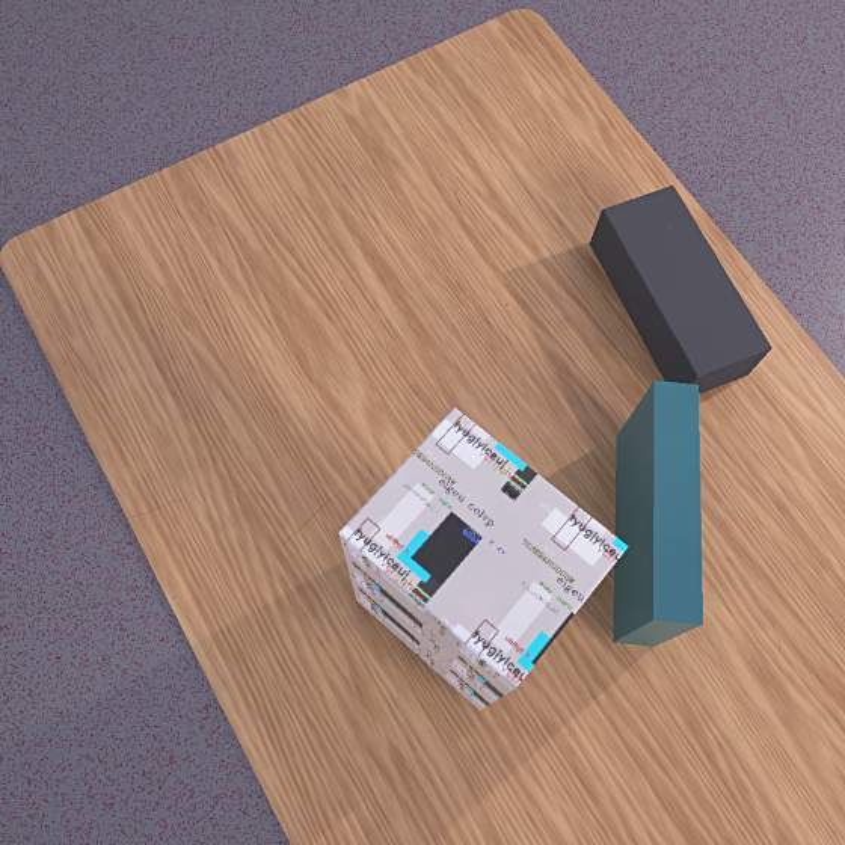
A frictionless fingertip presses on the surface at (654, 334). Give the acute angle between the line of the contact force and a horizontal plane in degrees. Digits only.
0
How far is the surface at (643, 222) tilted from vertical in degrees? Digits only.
90
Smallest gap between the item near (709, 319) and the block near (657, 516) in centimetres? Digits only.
2.7
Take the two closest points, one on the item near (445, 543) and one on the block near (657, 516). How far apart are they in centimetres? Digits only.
2.9
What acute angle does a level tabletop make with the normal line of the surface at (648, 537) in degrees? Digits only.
2
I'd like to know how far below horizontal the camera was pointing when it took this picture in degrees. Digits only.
69
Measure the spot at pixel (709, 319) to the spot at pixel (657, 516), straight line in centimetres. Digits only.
14.2
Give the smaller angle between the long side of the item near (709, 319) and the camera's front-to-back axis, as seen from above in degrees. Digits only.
26
